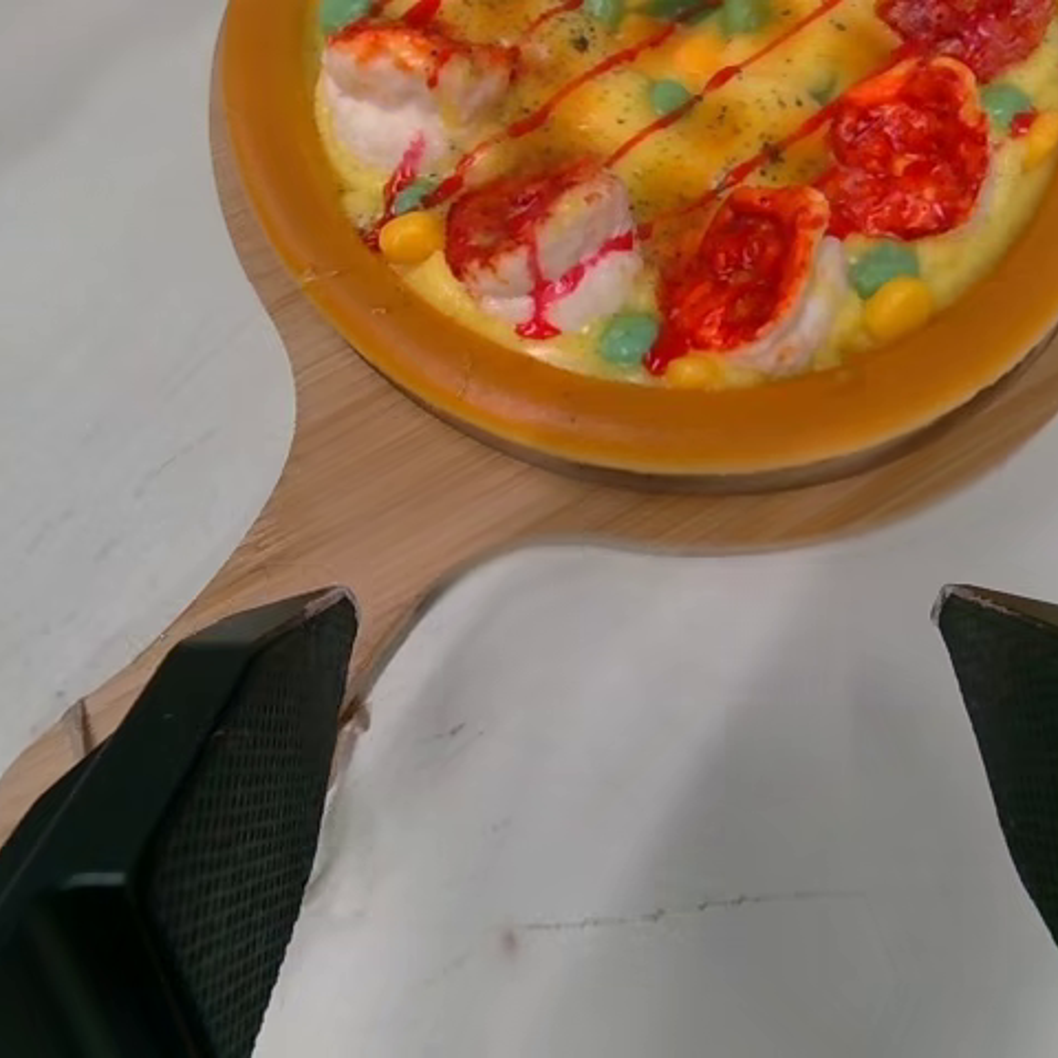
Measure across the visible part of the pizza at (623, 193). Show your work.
Actual size: about 12.5 cm
Opposite edges: (342, 193), (1041, 193)
Apparent size = 1041 - 342 = 699 px
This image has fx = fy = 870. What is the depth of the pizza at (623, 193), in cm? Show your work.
Distance = focal length * actual size / apparent size = 870 * 12.5 / 699 = 15.6 cm
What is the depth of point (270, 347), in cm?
17.1
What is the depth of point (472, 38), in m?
0.16
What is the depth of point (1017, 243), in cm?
14.8
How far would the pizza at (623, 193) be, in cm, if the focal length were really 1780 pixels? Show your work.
Distance = focal length * actual size / apparent size = 1780 * 12.5 / 699 = 31.8 cm
